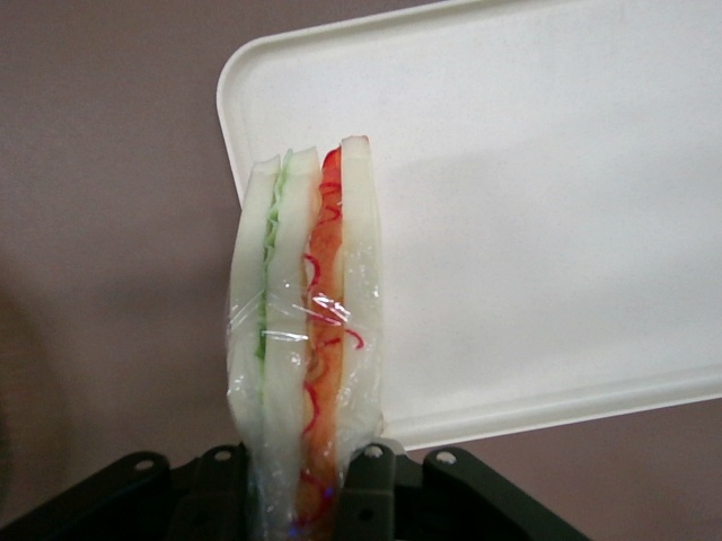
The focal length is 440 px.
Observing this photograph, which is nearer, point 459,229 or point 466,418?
point 459,229

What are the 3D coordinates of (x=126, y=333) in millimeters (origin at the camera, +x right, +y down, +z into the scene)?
(-158, 38, 291)

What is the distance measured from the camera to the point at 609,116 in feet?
0.841

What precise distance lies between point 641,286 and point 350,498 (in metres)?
0.267

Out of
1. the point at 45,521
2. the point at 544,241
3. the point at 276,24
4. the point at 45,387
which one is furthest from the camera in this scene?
the point at 45,387

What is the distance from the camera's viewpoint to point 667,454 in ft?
1.039

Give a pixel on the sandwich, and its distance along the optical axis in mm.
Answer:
[305,338], 126 mm

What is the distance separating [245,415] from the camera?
0.119 meters

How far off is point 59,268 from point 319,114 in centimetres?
19.4

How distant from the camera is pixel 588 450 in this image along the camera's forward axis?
315 millimetres

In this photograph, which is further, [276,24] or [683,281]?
[683,281]

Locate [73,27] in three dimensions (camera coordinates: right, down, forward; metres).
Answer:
(-0.163, -0.140, 0.246)

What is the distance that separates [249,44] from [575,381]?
29.6cm

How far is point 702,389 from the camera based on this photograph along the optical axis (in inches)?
11.79

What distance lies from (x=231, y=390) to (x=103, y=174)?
0.211 metres

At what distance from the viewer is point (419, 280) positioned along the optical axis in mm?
280

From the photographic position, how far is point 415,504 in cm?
10.6

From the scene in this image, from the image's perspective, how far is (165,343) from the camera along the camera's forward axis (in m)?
0.293
